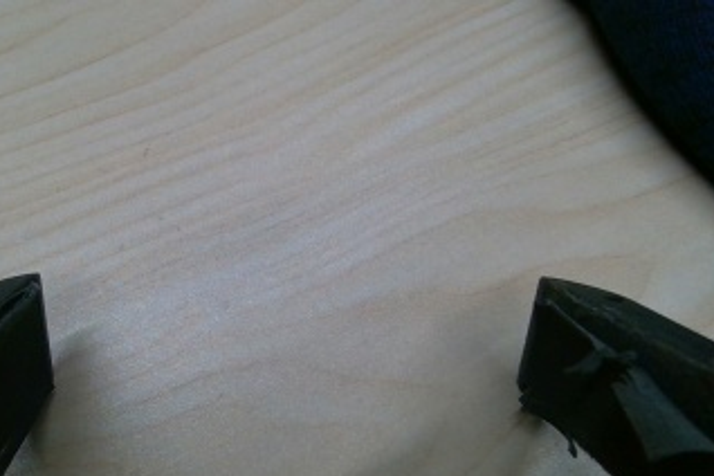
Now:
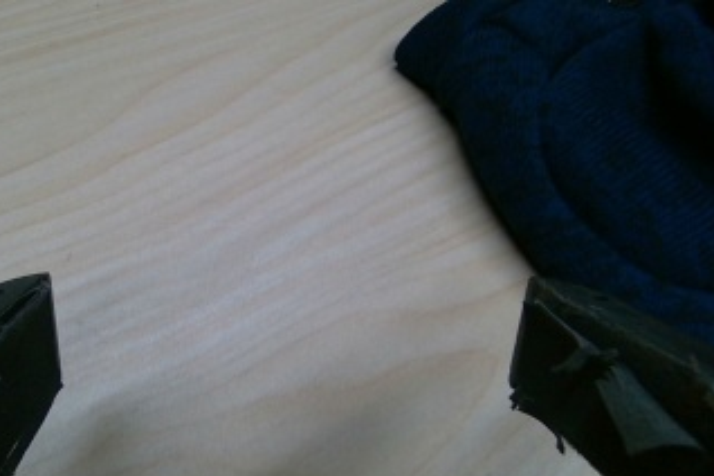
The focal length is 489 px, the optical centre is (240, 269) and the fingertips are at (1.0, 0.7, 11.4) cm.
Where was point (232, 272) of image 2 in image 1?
[328, 167]
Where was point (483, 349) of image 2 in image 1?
[633, 254]
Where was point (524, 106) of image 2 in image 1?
out of view
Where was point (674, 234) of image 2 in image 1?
out of view
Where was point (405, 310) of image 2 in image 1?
[533, 210]
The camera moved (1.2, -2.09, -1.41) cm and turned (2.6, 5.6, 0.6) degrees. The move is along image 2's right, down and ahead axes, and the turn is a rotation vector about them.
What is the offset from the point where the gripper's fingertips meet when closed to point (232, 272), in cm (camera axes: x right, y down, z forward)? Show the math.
Match in image 1: (328, 167)
Lens distortion: small
With the camera's turn undone = (328, 167) rotated by (-2.6, -5.6, -0.6) degrees = (278, 190)
Shift in y = 190 - 272 = -82 px
Pixels from centre = 190 - 269 = -79 px
Depth = (focal length * move down - pixels from centre * move ahead) / shift = (489 * (-2.09) - (-79) * (-1.41)) / (-82) = (-1022.01 - 111.39) / (-82) = -1133.4 / (-82) = 13.8 cm
Right of the camera = (x - centre x) * depth / focal length = (232 - 240) * 13.8 / 489 = -0.2 cm
Down from the camera = (y - centre y) * depth / focal length = (272 - 269) * 13.8 / 489 = 0.1 cm
Offset = (right, down, depth) - fingertips = (-0.2, 0.1, 13.8) - (1.0, 0.7, 11.4) = (-1.2, -0.6, 2.4) cm
Would closing now pinch that exact spot? no
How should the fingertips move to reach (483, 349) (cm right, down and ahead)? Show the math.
Match in image 1: (633, 254)
Lens distortion: small
With the camera's turn undone = (633, 254) rotated by (-2.6, -5.6, -0.6) degrees = (560, 273)
Shift in x = 560 - 483 = 77 px
Pixels from centre = 560 - 240 = 320 px
Depth = (focal length * move right - pixels from centre * move ahead) / shift = (489 * 1.2 - 320 * (-1.41)) / 77 = (586.8 - (-451.2)) / 77 = 1038 / 77 = 13.5 cm
Right of the camera = (x - centre x) * depth / focal length = (483 - 240) * 13.5 / 489 = 6.7 cm
Down from the camera = (y - centre y) * depth / focal length = (349 - 269) * 13.5 / 489 = 2.2 cm
Offset = (right, down, depth) - fingertips = (6.7, 2.2, 13.5) - (1.0, 0.7, 11.4) = (5.7, 1.5, 2.1) cm
Would closing now pinch that exact spot? no
